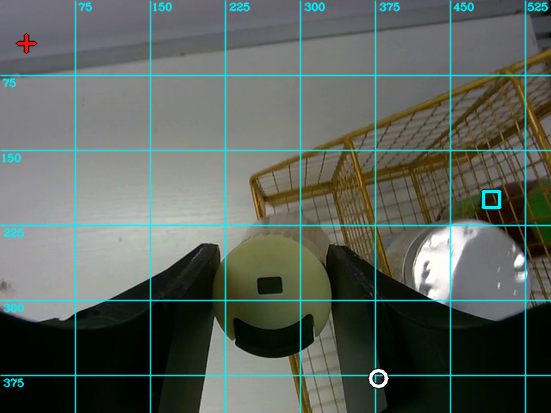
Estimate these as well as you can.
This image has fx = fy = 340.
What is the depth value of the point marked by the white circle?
about 3.0 inches
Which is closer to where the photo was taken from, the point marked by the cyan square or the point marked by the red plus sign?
the point marked by the cyan square
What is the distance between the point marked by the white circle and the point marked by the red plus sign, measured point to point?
about 21.0 inches
